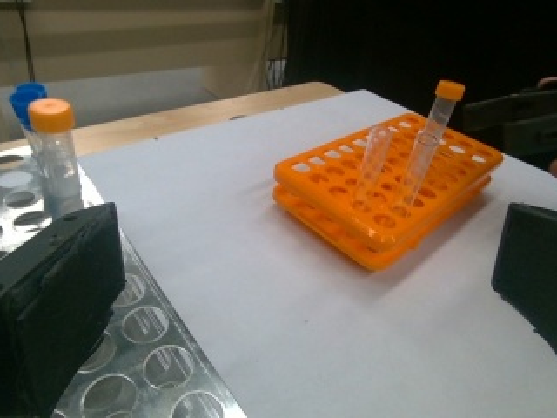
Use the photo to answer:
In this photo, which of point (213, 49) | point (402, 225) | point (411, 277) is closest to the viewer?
point (402, 225)

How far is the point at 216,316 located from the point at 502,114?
11.62 inches

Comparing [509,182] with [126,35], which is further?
[126,35]

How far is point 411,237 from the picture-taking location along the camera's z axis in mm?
309

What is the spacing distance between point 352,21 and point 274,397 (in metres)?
1.462

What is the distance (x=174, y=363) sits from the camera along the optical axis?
0.153 meters

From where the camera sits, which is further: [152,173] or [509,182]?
[509,182]

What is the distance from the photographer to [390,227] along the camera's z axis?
0.967ft

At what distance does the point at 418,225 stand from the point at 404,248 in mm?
22

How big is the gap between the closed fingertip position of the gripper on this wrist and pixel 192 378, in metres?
0.086

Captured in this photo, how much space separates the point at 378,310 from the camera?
0.933 ft

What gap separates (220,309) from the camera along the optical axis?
26.4 cm

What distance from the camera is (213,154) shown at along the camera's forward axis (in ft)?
1.407

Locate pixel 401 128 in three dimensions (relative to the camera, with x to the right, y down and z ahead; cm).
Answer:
(14.1, -9.3, 44.0)

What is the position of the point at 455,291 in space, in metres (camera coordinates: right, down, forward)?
(0.144, 0.067, 0.311)

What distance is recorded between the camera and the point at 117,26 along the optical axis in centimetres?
141.9

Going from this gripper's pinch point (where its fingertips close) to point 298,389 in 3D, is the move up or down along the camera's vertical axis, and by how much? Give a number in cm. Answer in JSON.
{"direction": "down", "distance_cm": 10.6}

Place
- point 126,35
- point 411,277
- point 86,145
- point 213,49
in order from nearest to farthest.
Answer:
1. point 411,277
2. point 86,145
3. point 126,35
4. point 213,49

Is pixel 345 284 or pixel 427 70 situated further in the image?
pixel 427 70

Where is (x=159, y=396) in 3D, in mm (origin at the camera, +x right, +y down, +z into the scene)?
(-45, 71, 141)

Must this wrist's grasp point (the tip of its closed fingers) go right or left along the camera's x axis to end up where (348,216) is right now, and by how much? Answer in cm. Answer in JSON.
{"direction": "right", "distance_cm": 4.8}

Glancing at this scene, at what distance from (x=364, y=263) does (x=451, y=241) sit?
0.116 m

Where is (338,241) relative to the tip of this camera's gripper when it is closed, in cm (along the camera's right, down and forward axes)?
(4.2, 2.4, 19.9)

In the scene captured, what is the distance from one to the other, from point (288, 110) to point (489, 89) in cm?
81.7

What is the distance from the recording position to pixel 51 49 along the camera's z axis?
4.313 ft

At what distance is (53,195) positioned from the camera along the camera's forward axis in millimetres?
222

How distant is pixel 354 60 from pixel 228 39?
0.634 m
